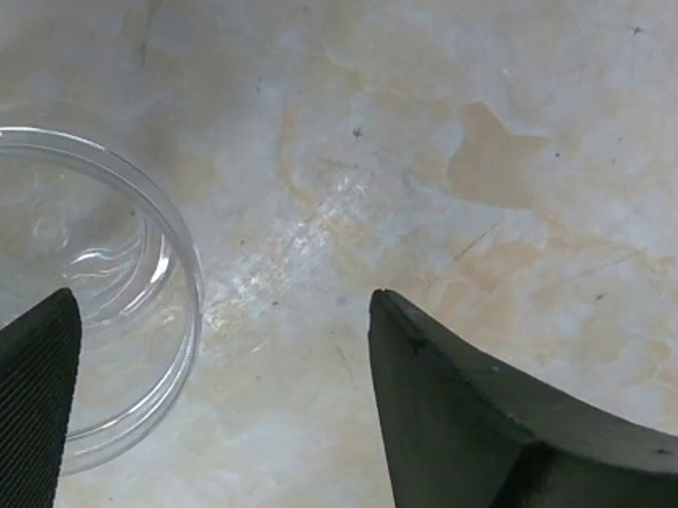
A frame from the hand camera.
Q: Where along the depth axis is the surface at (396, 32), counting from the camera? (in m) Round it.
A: The surface at (396, 32) sits about 0.20 m away.
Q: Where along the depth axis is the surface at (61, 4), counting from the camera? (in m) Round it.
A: The surface at (61, 4) sits about 0.17 m away.
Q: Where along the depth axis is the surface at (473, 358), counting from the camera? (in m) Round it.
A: The surface at (473, 358) sits about 0.11 m away.
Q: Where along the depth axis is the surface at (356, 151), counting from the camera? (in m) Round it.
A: The surface at (356, 151) sits about 0.21 m away.
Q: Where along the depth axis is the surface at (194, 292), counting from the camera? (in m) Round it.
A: The surface at (194, 292) sits about 0.22 m away.
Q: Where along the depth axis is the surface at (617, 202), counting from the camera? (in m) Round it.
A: The surface at (617, 202) sits about 0.25 m away.
